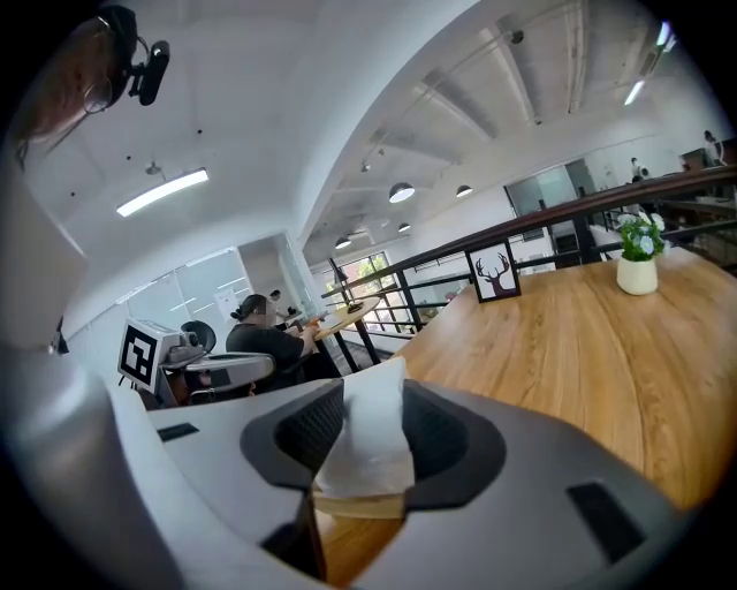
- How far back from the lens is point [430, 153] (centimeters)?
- about 383.0 cm
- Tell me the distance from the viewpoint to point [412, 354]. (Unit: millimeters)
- about 474 mm
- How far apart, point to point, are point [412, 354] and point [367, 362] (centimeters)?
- about 183.6 cm
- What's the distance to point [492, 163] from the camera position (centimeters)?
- about 371.7 cm
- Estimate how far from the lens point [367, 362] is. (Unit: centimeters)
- about 216.7 cm
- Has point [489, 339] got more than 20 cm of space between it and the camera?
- yes
